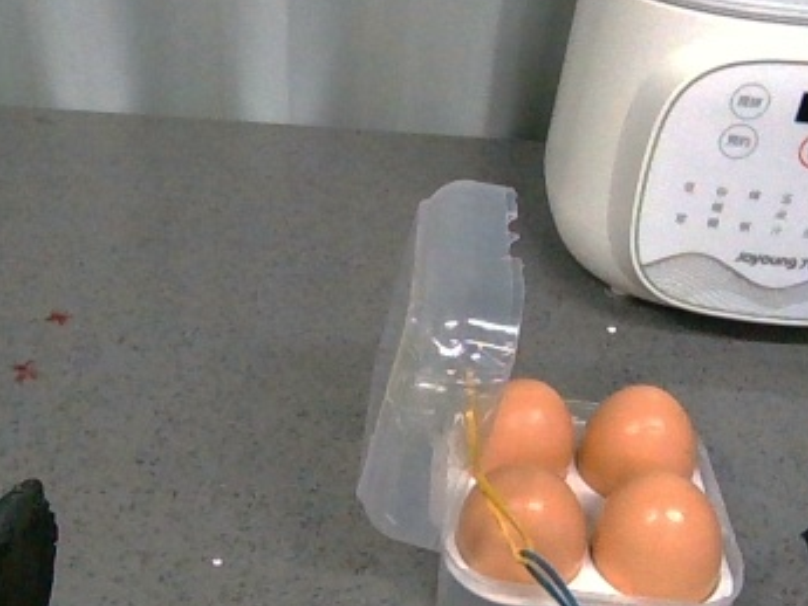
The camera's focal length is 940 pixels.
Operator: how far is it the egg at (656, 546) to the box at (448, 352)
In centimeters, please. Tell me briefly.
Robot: Taking depth into account, the egg at (656, 546) and the box at (448, 352) are 10.0 cm apart.
